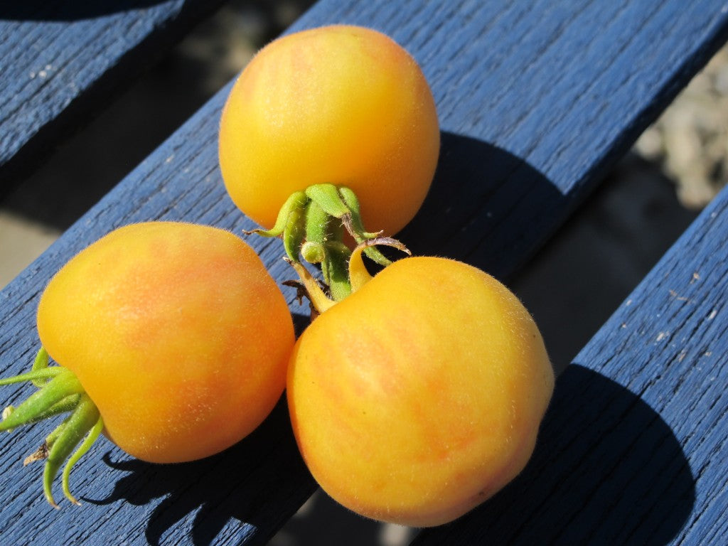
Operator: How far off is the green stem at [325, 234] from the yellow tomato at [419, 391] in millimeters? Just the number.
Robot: 41
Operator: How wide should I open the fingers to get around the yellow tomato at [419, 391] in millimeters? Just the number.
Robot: 48
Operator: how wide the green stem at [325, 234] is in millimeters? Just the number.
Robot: 17
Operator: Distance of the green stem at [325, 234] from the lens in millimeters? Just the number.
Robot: 205
